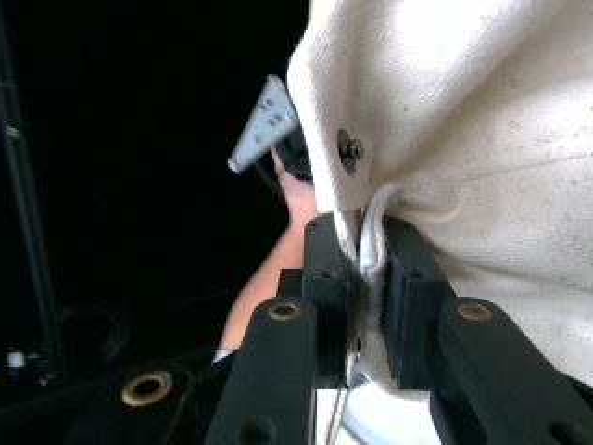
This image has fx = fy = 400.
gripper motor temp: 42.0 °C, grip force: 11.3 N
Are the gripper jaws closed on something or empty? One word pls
Closed
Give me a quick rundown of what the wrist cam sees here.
Black gripper jaws are pinching the edge of an off-white cloth that has a small metal fastener near its edge. Behind it, a person's arm reaches up toward a grey metal part with holes in it. The background on the left is mostly black.
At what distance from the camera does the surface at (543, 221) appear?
9.9cm.
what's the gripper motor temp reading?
42.0 °C
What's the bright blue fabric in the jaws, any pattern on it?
The fabric is off-white, not blue, with no obvious pattern.
